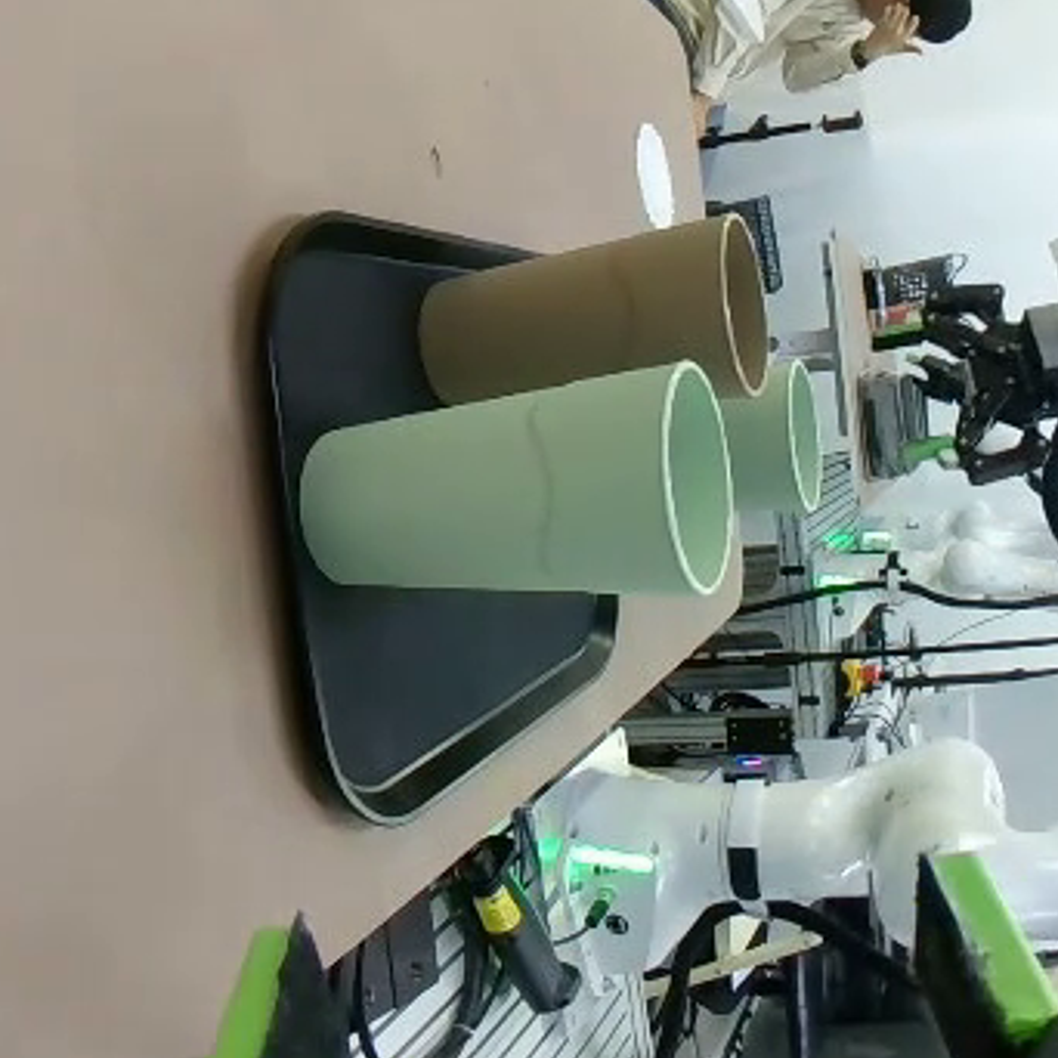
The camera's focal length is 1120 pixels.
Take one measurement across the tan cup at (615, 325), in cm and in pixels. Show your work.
Real size ≈ 16.9 cm
Opposite edges: (422, 358), (761, 301)
Size in the image = sqrt((761 - 422)^2 + (358 - 301)^2) = 344 px
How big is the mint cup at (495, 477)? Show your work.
Real size ≈ 17.2 cm
Opposite edges: (301, 477), (728, 477)
Size in the image = 728 - 301 = 427 px
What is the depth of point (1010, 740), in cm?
250.0
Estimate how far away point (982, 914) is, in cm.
11.0
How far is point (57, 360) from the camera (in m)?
0.32
